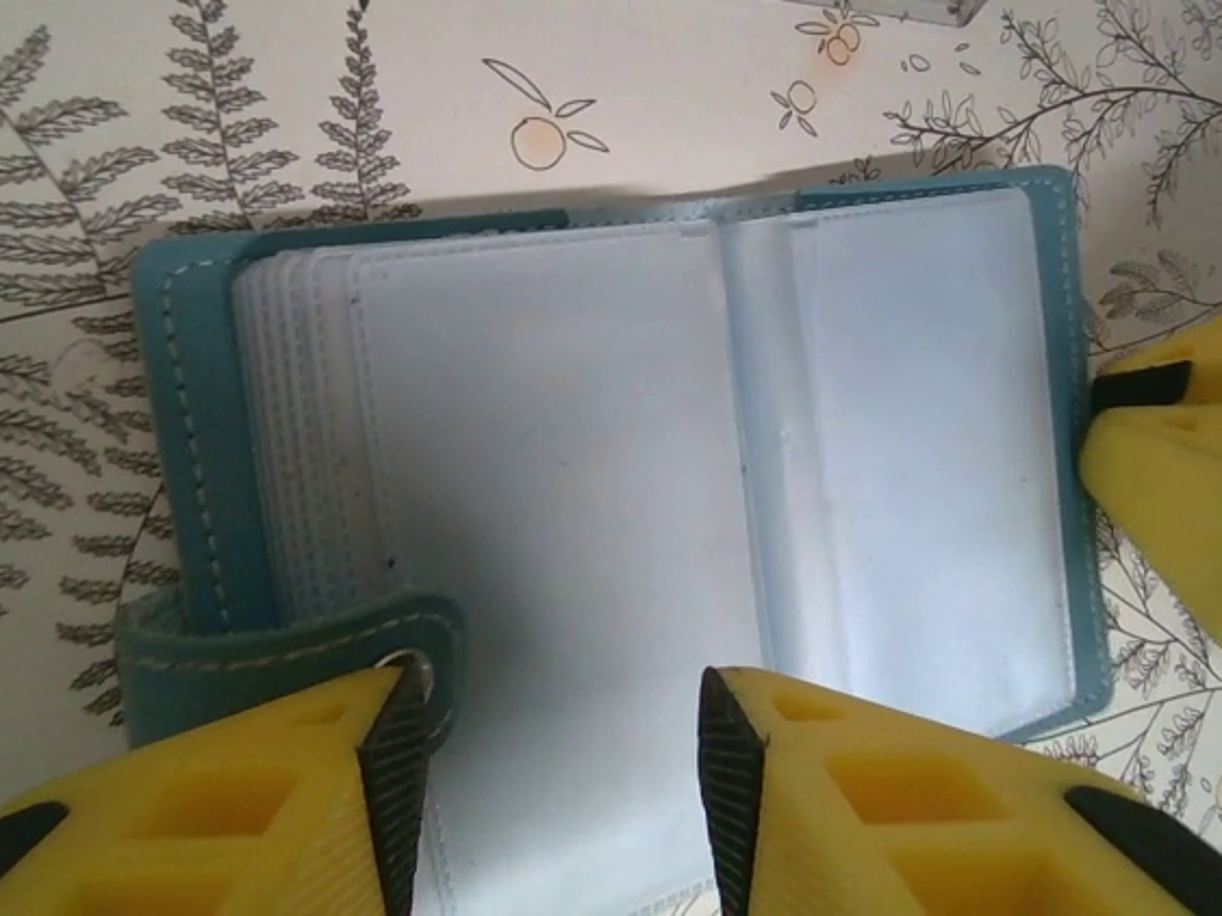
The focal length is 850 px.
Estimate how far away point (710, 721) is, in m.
0.09
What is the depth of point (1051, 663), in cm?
15.3
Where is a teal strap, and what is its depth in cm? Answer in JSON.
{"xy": [185, 678], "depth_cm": 8.9}
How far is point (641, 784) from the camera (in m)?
0.12
